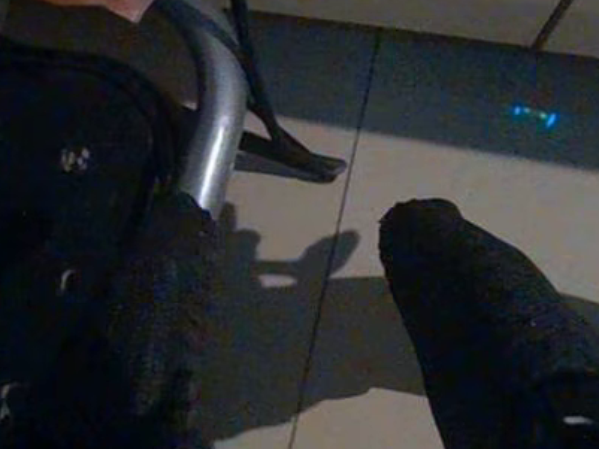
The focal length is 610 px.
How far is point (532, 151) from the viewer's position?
2.095 feet

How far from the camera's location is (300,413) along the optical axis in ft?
2.119

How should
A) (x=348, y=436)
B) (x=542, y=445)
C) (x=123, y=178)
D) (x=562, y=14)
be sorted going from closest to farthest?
(x=542, y=445)
(x=123, y=178)
(x=562, y=14)
(x=348, y=436)

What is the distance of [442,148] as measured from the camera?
655 mm

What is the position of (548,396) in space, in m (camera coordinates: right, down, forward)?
(0.025, 0.017, 0.064)

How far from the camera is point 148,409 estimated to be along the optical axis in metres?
0.064

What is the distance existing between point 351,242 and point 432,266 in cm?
56.3

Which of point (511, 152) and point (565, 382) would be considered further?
point (511, 152)

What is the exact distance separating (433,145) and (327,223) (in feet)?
0.457

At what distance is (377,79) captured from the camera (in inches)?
26.34

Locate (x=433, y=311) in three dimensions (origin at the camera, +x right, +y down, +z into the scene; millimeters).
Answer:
(18, 11, 84)

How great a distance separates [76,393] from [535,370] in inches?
1.86

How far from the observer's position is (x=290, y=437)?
25.73 inches

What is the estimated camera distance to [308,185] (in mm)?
660

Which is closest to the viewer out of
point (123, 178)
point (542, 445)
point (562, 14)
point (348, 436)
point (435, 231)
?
point (542, 445)

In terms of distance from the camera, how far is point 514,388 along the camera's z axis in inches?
2.61

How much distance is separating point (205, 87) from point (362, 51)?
17.09 inches

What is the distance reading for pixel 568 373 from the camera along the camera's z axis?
6.5 centimetres

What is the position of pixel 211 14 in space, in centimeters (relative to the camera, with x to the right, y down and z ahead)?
(-4.1, -9.7, 27.4)

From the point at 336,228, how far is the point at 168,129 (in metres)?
0.381

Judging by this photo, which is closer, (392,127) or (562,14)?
(562,14)

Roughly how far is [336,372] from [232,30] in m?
0.442

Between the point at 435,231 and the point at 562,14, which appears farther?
the point at 562,14
